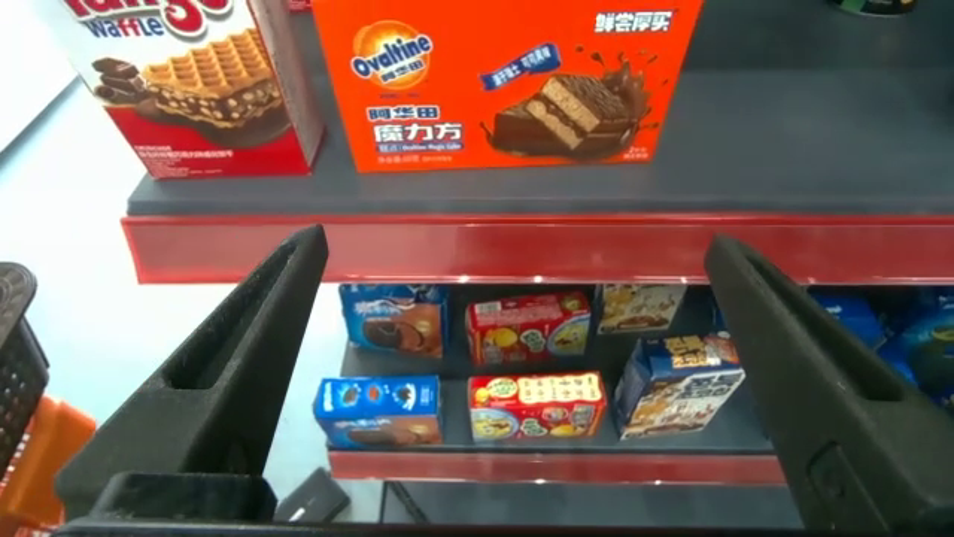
Which has the lower depth value, the dark basket or the dark blue cracker box located at (x=376, y=410)? -> the dark basket
Estimate the actual length of the dark blue cracker box located at (x=376, y=410). No need to be exact. -> about 129 mm
Estimate depth: the waffle box located at (x=492, y=82). No need to be exact. -> about 233 mm
